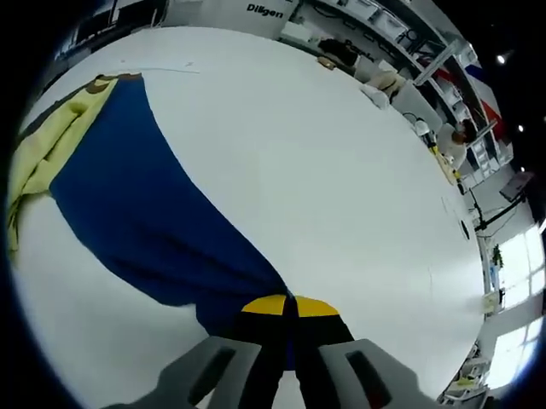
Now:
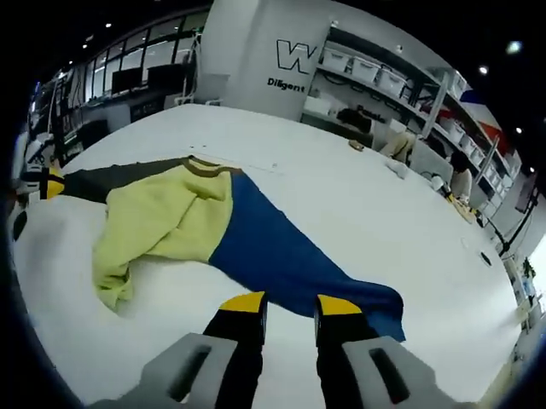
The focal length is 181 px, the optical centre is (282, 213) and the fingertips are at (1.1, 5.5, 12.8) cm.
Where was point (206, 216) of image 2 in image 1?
[70, 138]
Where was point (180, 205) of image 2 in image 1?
[57, 132]
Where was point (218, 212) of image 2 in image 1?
[78, 129]
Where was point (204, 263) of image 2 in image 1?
[50, 196]
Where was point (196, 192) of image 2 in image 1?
[77, 113]
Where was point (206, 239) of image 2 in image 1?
[57, 164]
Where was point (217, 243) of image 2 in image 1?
[61, 167]
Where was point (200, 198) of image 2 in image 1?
[78, 119]
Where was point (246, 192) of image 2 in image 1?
[125, 102]
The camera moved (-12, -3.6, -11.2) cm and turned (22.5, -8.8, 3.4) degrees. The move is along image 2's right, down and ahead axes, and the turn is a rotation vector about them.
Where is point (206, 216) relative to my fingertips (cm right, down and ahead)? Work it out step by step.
In image 1: (70, 138)
Lens distortion: too large to triangulate
Estimated depth ≈ 24.7 cm
Right of the camera ≈ -11.0 cm
Down from the camera ≈ 0.4 cm
Offset = (right, down, depth) - fingertips = (-11.0, 0.4, 24.7) - (1.1, 5.5, 12.8) = (-12.1, -5.1, 11.9) cm
Would the fingertips close on that exact spot? no
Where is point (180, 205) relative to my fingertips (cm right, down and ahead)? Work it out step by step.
In image 1: (57, 132)
Lens distortion: too large to triangulate
Estimated depth ≈ 24.7 cm
Right of the camera ≈ -15.8 cm
Down from the camera ≈ -1.1 cm
Offset = (right, down, depth) - fingertips = (-15.8, -1.1, 24.7) - (1.1, 5.5, 12.8) = (-16.9, -6.6, 11.9) cm
Would the fingertips close on that exact spot? no
